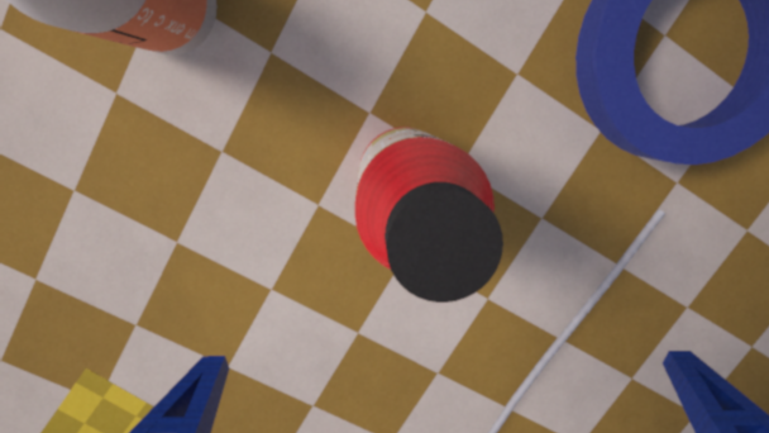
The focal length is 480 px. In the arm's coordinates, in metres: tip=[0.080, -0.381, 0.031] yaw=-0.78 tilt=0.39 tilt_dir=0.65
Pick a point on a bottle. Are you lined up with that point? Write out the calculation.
Bottle: pixel (430, 218)
Going straight down, the gripper lands at: (420, 275)
Gap right in the picture ≈ 0.000 m
Gap up in the picture ≈ 0.023 m
Picture right, in the arm's axes = (cos(yaw), sin(yaw)) = (cos(-0.78), sin(-0.78)) = (0.711, -0.703)
Picture up, in the arm's axes = (-sin(yaw), cos(yaw)) = (0.703, 0.711)
Move = gap right · picture right + gap up · picture up = 0.000 · (0.711, -0.703) + 0.023 · (0.703, 0.711) = (0.016, 0.016) m
Goal = tip + move = (0.080, -0.381) + (0.016, 0.016) = (0.096, -0.365) m
Distance to move = √(0.016² + 0.016²) = 0.023 m
Lined up (within 0.02 m)? 0.023 ≥ 0.02, so no
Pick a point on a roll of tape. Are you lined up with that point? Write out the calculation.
Roll of tape: pixel (763, 75)
Going straight down, the gripper lands at: (420, 275)
Gap right in the picture ≈ 0.186 m
Gap up in the picture ≈ 0.063 m
Picture right, in the arm's axes = (cos(yaw), sin(yaw)) = (cos(-0.78), sin(-0.78)) = (0.711, -0.703)
Picture up, in the arm's axes = (-sin(yaw), cos(yaw)) = (0.703, 0.711)
Move = gap right · picture right + gap up · picture up = 0.186 · (0.711, -0.703) + 0.063 · (0.703, 0.711) = (0.177, -0.086) m
Goal = tip + move = (0.080, -0.381) + (0.177, -0.086) = (0.257, -0.467) m
Distance to move = √(0.177² + (-0.086)²) = 0.197 m
Lined up (within 0.02 m)? 0.197 ≥ 0.02, so no
